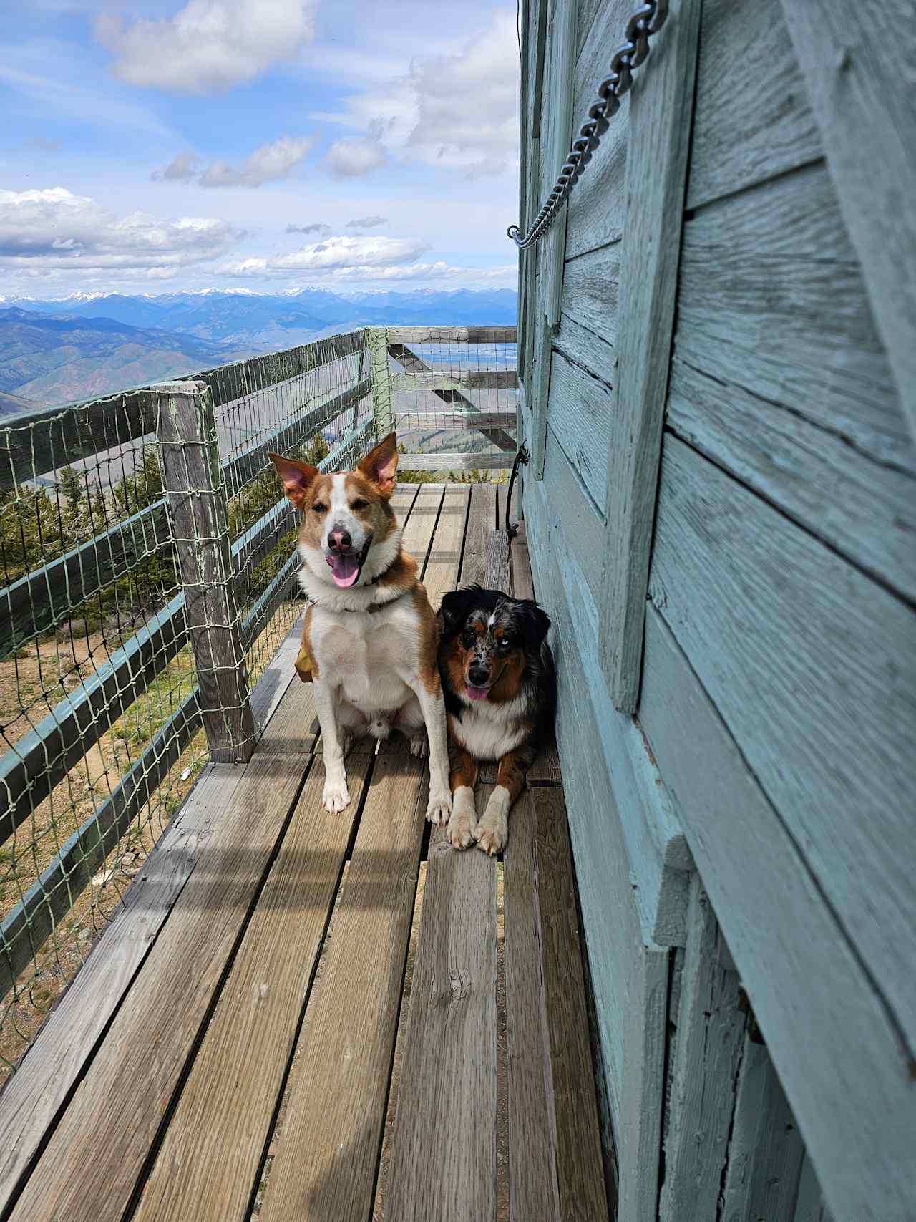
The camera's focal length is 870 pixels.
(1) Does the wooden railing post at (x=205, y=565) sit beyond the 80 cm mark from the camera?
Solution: Yes
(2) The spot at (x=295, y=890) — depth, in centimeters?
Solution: It's about 156.6 cm away.
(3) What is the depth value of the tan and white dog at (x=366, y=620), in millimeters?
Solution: It's roughly 1758 mm from the lens.
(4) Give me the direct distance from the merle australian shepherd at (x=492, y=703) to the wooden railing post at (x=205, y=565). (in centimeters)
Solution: It's about 65.5 cm.
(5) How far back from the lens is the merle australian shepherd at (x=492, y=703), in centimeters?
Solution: Close to 183.7 cm.
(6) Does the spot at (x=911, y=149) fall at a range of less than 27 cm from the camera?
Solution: No
